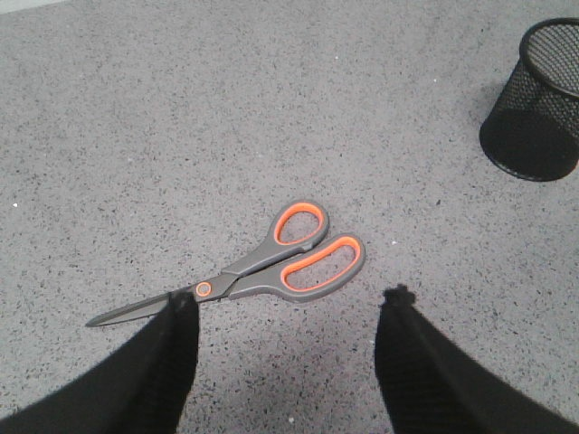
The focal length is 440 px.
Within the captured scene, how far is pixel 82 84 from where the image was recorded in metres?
0.44

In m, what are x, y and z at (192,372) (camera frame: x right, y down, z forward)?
(-0.023, 0.041, 0.106)

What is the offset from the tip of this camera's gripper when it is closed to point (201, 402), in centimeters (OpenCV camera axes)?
(-5.6, 9.7, 17.0)

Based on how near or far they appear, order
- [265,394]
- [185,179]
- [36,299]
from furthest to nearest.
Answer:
[185,179] > [36,299] > [265,394]

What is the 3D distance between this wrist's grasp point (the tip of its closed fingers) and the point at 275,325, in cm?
20.4

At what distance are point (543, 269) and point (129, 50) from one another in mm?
429

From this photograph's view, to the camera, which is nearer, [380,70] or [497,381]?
[497,381]

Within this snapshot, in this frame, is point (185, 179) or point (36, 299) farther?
point (185, 179)

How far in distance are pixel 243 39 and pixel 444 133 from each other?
22.9 cm

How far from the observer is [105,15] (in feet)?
1.62

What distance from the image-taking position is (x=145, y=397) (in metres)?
0.07

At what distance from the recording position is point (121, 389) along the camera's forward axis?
0.233 ft

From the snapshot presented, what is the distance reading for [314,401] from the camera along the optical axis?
286 mm

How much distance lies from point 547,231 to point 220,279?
255mm

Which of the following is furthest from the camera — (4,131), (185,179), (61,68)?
(61,68)

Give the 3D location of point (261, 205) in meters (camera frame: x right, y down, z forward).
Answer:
(-0.024, 0.006, 0.365)

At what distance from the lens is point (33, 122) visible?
411mm

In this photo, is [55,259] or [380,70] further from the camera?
[380,70]

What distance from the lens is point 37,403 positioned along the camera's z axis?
2.65 inches

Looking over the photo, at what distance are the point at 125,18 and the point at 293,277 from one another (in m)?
0.35

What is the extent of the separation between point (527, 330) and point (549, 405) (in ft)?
0.16

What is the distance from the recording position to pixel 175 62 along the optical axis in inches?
17.90

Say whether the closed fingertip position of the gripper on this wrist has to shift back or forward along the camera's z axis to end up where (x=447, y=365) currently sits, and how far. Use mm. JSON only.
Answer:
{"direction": "back", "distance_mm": 35}

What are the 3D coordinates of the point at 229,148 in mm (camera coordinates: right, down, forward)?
(-54, -45, 396)

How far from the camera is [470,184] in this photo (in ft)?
1.23

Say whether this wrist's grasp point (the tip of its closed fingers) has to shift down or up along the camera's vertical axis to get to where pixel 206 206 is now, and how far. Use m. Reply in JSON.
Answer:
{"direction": "up", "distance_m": 0.027}

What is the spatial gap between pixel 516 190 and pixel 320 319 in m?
0.20
